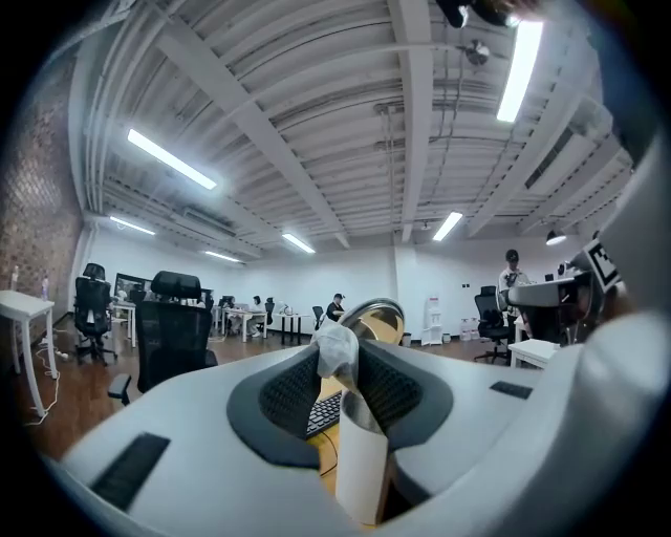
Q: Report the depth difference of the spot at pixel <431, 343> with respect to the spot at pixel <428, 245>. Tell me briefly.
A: Estimated -63 centimetres.
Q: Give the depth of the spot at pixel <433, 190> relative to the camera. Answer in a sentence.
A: It's roughly 239 centimetres from the lens.
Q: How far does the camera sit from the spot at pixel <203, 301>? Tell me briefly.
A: 308 centimetres from the camera.
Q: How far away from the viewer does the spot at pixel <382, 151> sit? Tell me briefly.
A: Close to 173 centimetres.
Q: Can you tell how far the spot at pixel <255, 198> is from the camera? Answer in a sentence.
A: I'd say 256 centimetres.
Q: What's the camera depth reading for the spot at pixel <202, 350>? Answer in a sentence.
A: It's roughly 77 centimetres from the lens.
